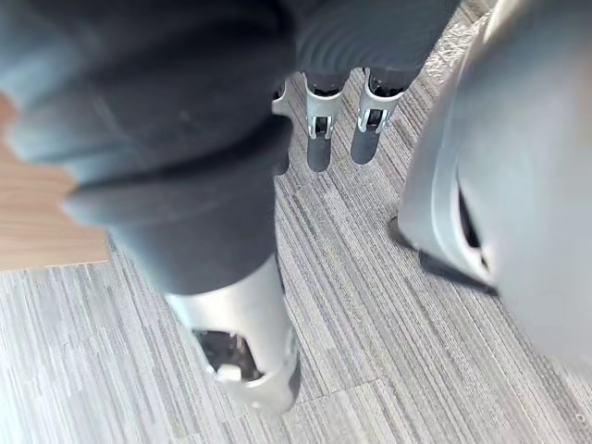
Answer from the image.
1. Find the real distance, not the image one, between the surface at (361, 404) and the surface at (208, 393). Answer in cm. Roughly is fine.
49 cm
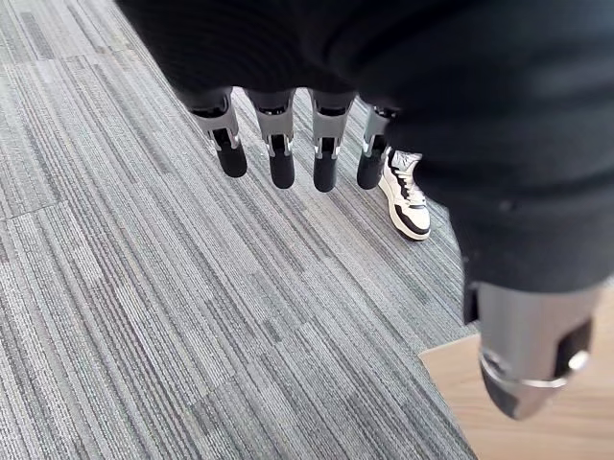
2. Find the real distance, not the image one, between the surface at (310, 276) and the surface at (97, 340). Answer in cm. Roughly is fine.
39 cm
